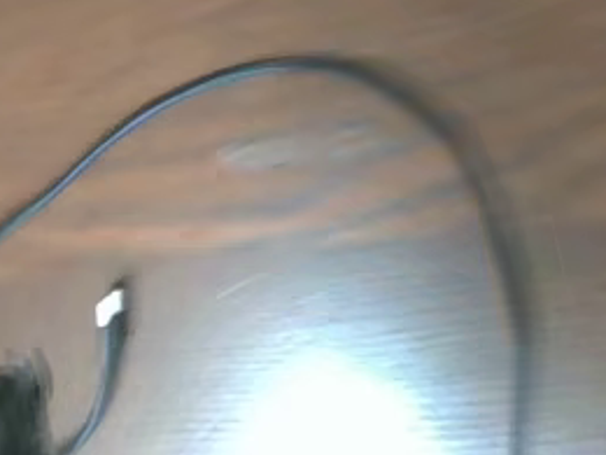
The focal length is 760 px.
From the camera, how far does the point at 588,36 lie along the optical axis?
1.005 ft

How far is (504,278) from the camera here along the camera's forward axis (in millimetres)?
334

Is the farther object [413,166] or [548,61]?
[413,166]

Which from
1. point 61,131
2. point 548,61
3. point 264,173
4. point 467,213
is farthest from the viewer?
point 61,131

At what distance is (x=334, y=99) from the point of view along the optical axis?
0.342 meters

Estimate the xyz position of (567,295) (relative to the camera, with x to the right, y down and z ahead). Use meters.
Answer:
(0.115, 0.029, 0.327)

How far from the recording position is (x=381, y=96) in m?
0.335

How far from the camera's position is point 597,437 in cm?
33.5

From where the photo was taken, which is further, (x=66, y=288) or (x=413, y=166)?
(x=66, y=288)

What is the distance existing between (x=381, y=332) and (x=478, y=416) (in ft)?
0.189

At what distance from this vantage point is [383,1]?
0.328 m

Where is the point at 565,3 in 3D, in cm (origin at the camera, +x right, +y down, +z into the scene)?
(11.0, -9.3, 30.7)

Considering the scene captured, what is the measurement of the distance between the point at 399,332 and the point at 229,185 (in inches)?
4.15

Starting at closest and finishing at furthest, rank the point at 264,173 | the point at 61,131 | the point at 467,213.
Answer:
the point at 467,213 < the point at 264,173 < the point at 61,131

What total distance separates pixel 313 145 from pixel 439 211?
6.5cm

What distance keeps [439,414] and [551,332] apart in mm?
64

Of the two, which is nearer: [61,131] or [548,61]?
[548,61]

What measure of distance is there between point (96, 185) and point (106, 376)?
0.100 meters

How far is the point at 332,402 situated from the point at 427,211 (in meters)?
0.104

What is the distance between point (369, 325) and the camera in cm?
35.6

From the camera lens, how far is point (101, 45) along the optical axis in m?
0.371

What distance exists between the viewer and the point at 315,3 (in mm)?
336

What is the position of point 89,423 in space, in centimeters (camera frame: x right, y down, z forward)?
(-11.2, 10.2, 41.0)
